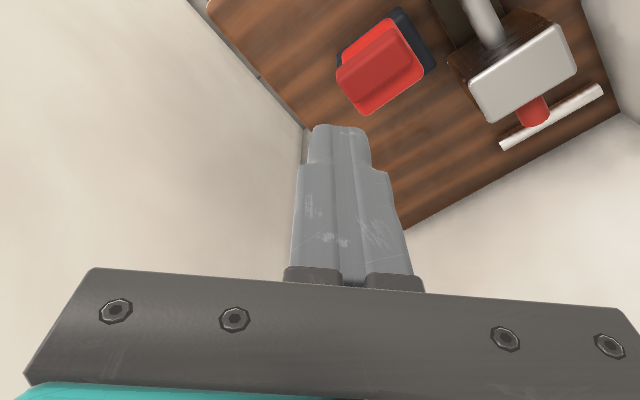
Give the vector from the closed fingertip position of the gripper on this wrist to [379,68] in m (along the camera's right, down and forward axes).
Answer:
(0.047, -0.101, 0.200)

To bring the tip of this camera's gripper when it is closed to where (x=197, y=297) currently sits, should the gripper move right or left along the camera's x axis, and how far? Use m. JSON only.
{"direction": "left", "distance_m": 0.025}

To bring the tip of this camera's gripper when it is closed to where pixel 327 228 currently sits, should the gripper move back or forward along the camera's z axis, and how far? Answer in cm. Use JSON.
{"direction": "back", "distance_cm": 5.8}

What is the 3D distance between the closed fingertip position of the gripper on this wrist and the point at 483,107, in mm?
390

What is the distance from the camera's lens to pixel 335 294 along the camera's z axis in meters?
0.067

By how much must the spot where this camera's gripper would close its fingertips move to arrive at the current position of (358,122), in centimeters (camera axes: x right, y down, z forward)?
(5.5, -10.5, 46.6)

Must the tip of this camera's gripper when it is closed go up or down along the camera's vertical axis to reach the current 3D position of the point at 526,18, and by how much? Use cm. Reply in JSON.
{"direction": "up", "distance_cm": 20.0}

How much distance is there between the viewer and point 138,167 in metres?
0.675

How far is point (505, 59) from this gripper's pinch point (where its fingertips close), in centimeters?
38.4

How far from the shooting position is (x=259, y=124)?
1.178m

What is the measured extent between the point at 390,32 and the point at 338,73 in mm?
57

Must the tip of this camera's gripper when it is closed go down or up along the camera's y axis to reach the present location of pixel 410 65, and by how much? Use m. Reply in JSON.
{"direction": "up", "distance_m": 0.104}

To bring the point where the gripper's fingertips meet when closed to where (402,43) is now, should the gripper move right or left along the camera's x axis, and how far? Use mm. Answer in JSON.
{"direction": "right", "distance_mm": 66}

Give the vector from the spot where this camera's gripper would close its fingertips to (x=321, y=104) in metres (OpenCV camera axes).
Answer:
(-0.003, -0.129, 0.449)

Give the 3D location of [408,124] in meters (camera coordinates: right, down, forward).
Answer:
(0.139, -0.119, 0.621)

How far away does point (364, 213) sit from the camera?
10.2 cm

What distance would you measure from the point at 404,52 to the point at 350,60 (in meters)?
0.051

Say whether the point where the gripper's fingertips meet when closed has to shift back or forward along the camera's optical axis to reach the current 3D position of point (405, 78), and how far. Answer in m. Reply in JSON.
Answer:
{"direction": "forward", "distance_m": 0.212}

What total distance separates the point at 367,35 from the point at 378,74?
4.80 inches

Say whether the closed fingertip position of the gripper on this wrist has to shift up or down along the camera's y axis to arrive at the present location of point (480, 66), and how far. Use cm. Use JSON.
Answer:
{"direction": "up", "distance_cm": 14.1}
